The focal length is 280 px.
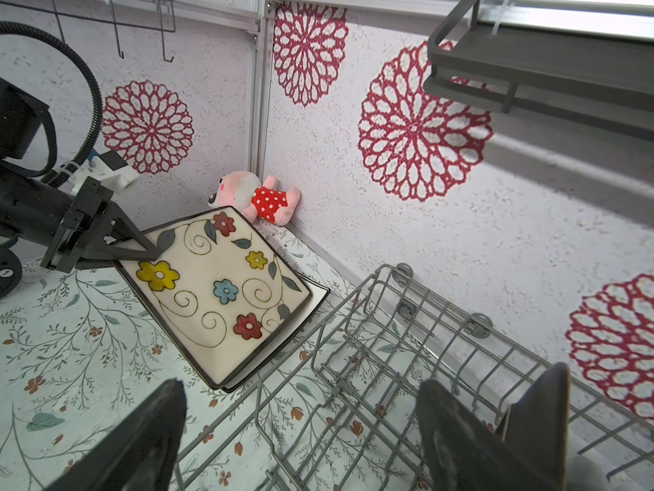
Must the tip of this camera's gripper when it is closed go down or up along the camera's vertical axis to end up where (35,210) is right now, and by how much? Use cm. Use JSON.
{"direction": "up", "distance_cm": 8.0}

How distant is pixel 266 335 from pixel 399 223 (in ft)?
0.943

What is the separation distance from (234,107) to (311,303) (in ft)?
1.534

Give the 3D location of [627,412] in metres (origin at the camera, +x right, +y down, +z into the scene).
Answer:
(0.320, 0.167, 0.332)

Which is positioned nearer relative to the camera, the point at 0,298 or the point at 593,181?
the point at 593,181

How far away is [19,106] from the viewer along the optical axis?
21.7 centimetres

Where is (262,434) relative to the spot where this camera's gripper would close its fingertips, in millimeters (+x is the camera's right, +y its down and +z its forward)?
(-66, 154, 219)

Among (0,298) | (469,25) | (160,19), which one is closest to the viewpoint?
(469,25)

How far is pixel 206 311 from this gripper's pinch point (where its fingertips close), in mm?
282

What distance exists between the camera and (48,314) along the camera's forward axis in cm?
35.5

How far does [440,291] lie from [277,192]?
1.260 feet

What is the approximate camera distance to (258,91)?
0.602 metres

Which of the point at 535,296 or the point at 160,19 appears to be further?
the point at 160,19

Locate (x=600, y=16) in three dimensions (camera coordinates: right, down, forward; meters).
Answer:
(0.239, -0.190, 0.261)

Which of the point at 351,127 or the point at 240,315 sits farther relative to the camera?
the point at 351,127

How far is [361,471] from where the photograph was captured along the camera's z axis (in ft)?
1.022

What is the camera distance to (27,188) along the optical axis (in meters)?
0.237

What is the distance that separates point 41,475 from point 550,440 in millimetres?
412

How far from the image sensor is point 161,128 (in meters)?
0.528

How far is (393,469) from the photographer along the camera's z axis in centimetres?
32.0

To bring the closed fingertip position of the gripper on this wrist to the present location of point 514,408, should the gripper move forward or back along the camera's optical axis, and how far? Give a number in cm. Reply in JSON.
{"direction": "forward", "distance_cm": 11.8}

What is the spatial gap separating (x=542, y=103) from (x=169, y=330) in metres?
0.414

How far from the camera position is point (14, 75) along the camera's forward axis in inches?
13.93

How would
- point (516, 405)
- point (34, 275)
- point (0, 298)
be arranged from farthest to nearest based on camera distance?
point (34, 275) → point (0, 298) → point (516, 405)

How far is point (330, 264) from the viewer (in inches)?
22.55

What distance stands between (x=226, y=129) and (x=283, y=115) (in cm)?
14.1

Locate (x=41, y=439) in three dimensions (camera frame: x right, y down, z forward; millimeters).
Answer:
(-293, 185, 259)
